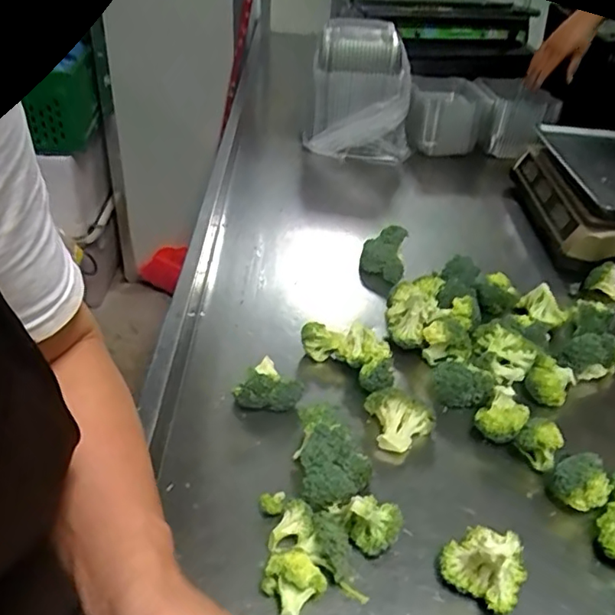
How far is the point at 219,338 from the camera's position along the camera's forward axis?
2.322ft

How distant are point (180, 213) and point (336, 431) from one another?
1.36 meters

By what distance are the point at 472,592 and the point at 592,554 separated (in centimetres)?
13.5

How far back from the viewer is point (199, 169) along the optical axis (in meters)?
1.66

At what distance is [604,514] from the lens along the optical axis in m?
0.51

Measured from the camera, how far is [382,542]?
1.575ft

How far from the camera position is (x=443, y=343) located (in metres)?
0.65

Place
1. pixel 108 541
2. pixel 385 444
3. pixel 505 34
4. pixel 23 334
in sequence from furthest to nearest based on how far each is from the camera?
pixel 505 34 > pixel 385 444 > pixel 108 541 > pixel 23 334

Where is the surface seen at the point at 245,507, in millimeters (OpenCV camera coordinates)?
(-55, 178, 522)

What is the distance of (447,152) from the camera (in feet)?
3.63

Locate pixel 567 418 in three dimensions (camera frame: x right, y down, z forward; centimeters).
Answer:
(30.1, 12.9, 67.8)

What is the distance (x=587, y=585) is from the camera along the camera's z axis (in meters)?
0.50

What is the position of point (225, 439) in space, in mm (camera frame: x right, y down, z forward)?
(-81, 130, 579)

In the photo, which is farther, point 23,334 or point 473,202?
point 473,202

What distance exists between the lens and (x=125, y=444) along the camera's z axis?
34.0 centimetres

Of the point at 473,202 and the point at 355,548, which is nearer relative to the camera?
the point at 355,548

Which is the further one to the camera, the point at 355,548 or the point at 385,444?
the point at 385,444

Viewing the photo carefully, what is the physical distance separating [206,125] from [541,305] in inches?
45.17

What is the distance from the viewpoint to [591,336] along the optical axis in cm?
66.2

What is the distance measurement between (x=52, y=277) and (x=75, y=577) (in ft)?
0.50

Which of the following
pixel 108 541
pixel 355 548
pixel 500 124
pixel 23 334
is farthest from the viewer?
pixel 500 124

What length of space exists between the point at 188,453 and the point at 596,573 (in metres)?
0.38

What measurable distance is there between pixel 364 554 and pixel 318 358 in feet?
0.76
